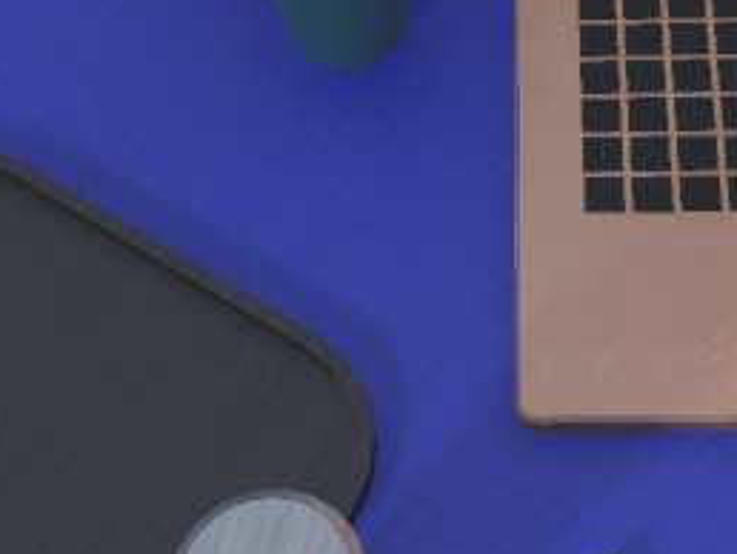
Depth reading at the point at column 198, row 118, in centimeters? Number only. 61.8
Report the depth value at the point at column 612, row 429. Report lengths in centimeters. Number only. 52.9
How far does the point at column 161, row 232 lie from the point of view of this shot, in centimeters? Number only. 59.4
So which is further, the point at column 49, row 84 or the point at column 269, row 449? point at column 49, row 84
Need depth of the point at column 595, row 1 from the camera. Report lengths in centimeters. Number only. 60.9
